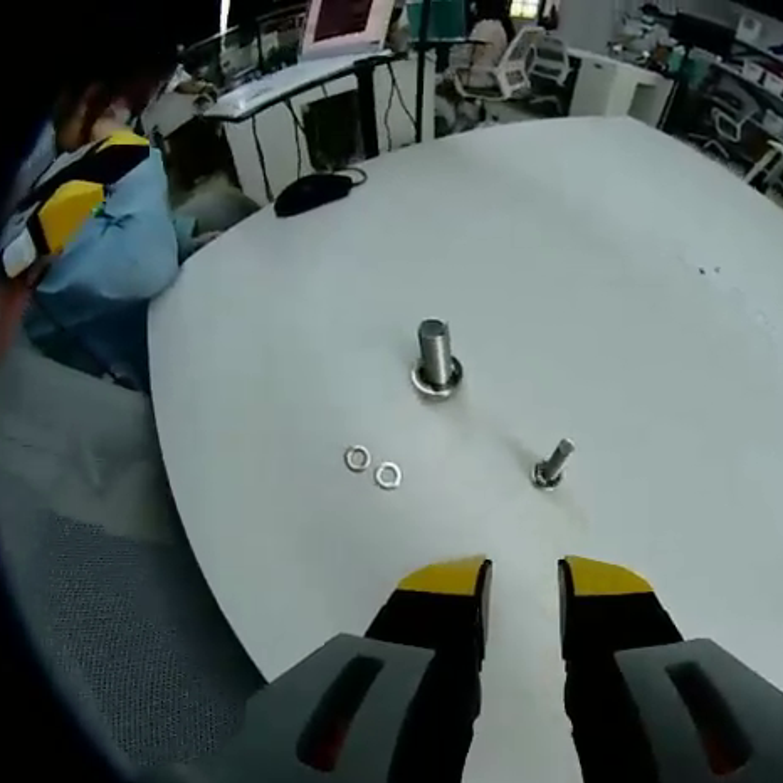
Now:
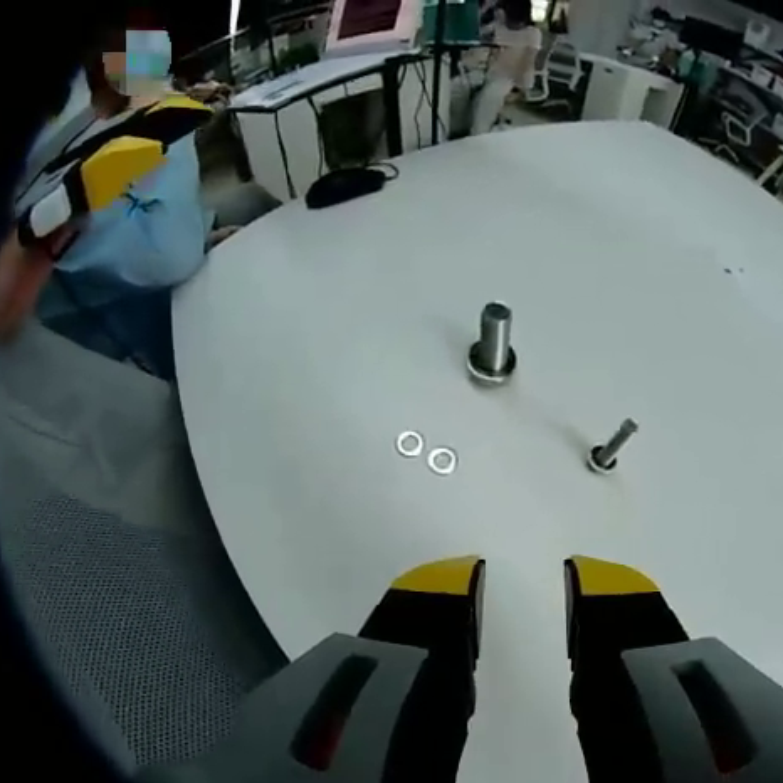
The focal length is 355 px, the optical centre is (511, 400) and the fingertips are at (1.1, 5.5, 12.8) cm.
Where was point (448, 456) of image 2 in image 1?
[394, 470]
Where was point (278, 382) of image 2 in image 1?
[241, 396]
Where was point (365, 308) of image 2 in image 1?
[322, 321]
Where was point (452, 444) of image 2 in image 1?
[397, 459]
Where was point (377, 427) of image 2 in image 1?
[328, 442]
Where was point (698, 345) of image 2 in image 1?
[663, 353]
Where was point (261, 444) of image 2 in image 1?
[226, 458]
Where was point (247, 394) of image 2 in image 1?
[215, 408]
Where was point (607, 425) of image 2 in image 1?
[550, 442]
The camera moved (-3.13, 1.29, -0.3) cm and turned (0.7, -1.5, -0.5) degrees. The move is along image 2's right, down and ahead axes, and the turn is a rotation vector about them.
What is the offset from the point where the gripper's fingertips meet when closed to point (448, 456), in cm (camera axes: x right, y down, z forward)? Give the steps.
In image 1: (394, 470)
Lens distortion: too large to triangulate
Estimated depth ≈ 23.3 cm
Right of the camera = (x − centre x) × depth ÷ focal length = (448 − 511) × 23.3 ÷ 355 = -4.1 cm
Down from the camera = (y − centre y) × depth ÷ focal length = (456 − 400) × 23.3 ÷ 355 = 3.7 cm
Offset = (right, down, depth) − fingertips = (-4.1, 3.7, 23.3) − (1.1, 5.5, 12.8) = (-5.2, -1.8, 10.5) cm
Would the fingertips close on that exact spot? no
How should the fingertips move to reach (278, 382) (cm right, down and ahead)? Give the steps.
In image 1: (241, 396)
Lens distortion: too large to triangulate
Estimated depth ≈ 24.6 cm
Right of the camera ≈ -19.2 cm
Down from the camera ≈ -1.5 cm
Offset = (right, down, depth) − fingertips = (-19.2, -1.5, 24.6) − (1.1, 5.5, 12.8) = (-20.3, -7.0, 11.8) cm
Would the fingertips close on that exact spot? no
